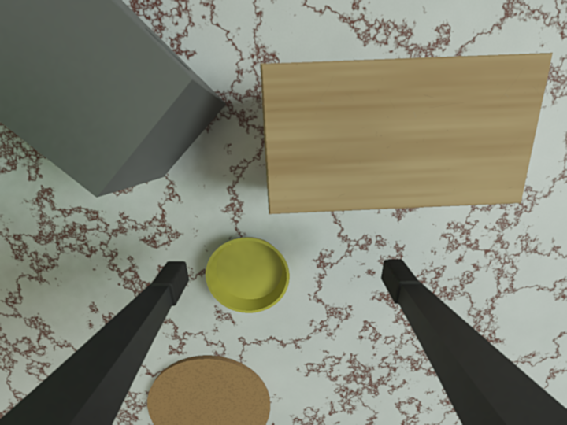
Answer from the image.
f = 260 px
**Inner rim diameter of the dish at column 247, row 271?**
5.4 cm.

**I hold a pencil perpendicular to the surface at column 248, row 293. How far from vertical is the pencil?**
0 deg.

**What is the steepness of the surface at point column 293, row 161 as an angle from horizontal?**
0 deg.

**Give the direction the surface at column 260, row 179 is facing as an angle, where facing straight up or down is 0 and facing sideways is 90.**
0 deg.

